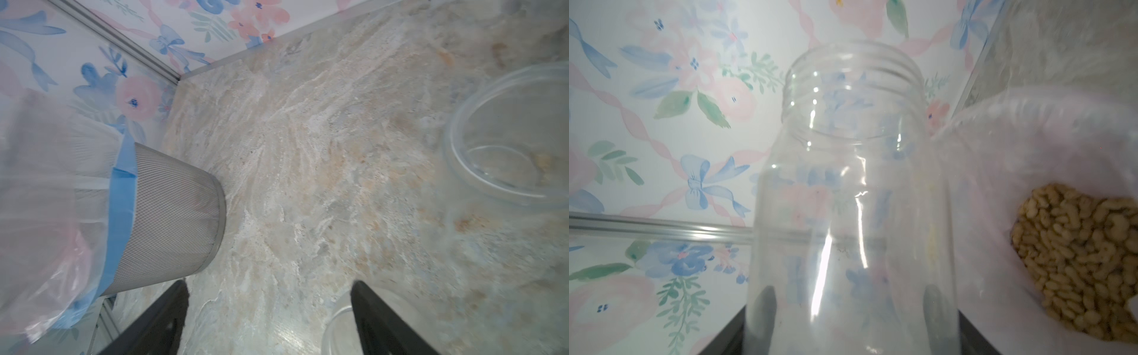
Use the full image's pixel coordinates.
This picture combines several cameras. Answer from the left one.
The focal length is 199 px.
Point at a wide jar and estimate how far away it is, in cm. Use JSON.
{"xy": [507, 138], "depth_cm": 19.4}
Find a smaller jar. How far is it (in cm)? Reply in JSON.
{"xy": [338, 326], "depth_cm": 24.1}
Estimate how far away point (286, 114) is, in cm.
36.8
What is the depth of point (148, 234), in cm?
27.7
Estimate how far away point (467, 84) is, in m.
0.222
